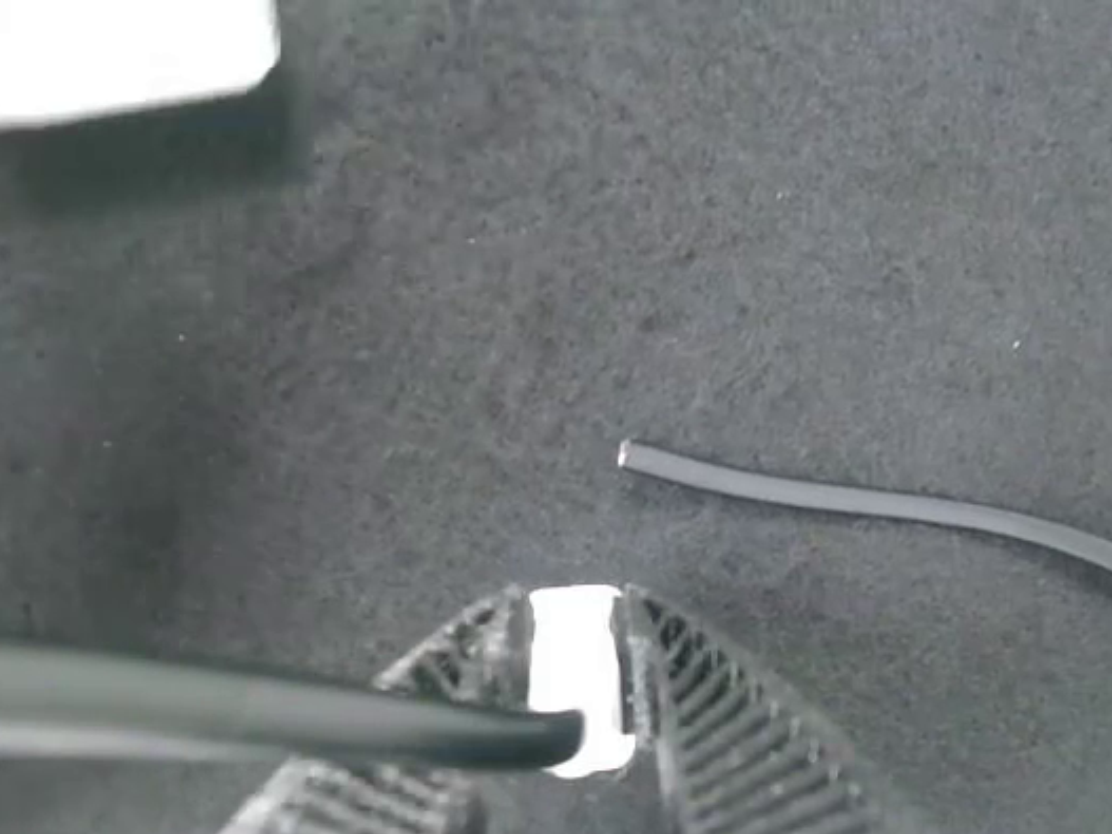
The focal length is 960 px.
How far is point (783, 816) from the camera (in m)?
0.09
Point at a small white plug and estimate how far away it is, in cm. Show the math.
Pixel: (574, 680)
Edge pixels: (528, 686), (621, 677)
Apparent size = sqrt((621 - 528)^2 + (686 - 677)^2) = 93 px
Actual size: about 1.1 cm
Depth = focal length * actual size / apparent size = 960 * 1.1 / 93 = 11.4 cm
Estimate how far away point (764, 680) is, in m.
0.11
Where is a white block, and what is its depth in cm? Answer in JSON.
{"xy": [123, 58], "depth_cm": 15.3}
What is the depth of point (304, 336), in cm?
15.9
